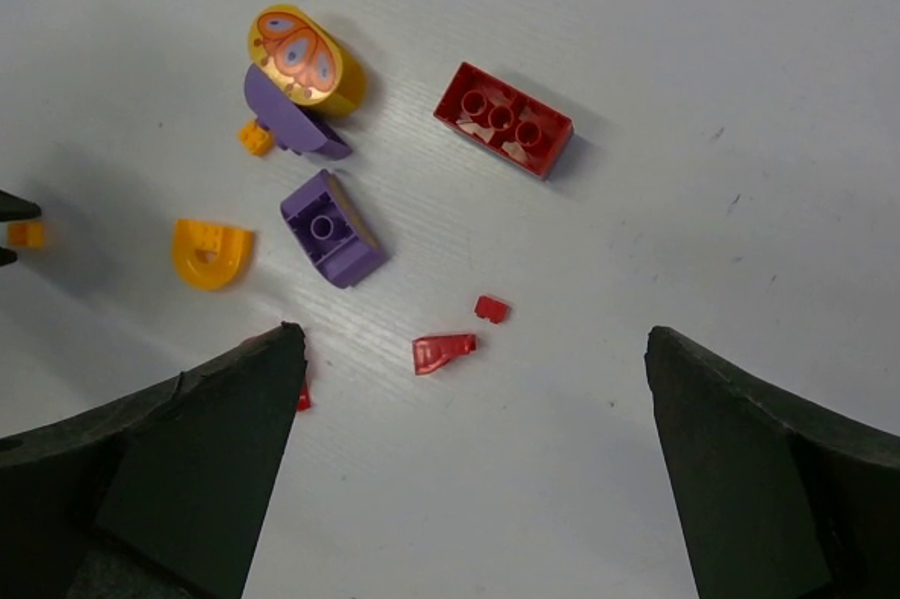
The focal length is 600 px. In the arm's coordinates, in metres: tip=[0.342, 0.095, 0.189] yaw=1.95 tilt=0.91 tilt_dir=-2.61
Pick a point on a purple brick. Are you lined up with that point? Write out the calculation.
Purple brick: pixel (341, 248)
Going straight down, the gripper lands at: (553, 303)
Offset right in the image ≈ -0.113 m
Offset up in the image ≈ 0.030 m
Image right, in the arm's axes = (cos(yaw), sin(yaw)) = (cos(1.95), sin(1.95)) = (-0.370, 0.929)
Image up, in the arm's axes = (-sin(yaw), cos(yaw)) = (-0.929, -0.370)
Move = offset right × image right + offset up × image up = -0.113 × (-0.370, 0.929) + 0.030 × (-0.929, -0.370) = (0.014, -0.116) m
Target = tip + move = (0.342, 0.095) + (0.014, -0.116) = (0.356, -0.021) m
Length of the move = √(0.014² + (-0.116)²) = 0.117 m
Lined up (within 0.02 m)? 0.117 ≥ 0.02, so no
